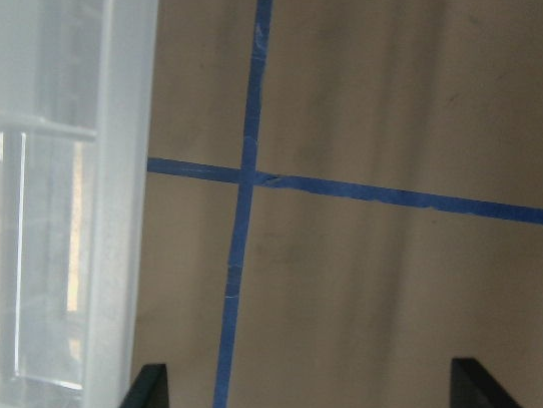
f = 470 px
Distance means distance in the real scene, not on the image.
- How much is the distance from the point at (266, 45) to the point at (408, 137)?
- About 0.107m
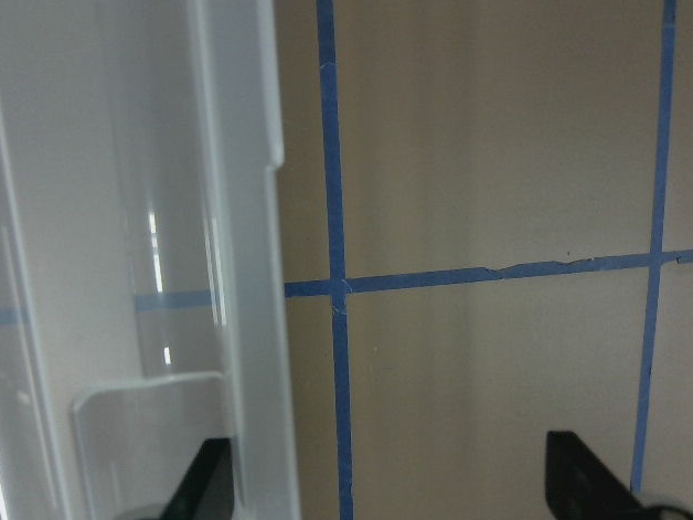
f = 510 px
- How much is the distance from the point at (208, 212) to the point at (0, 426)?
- About 0.178m
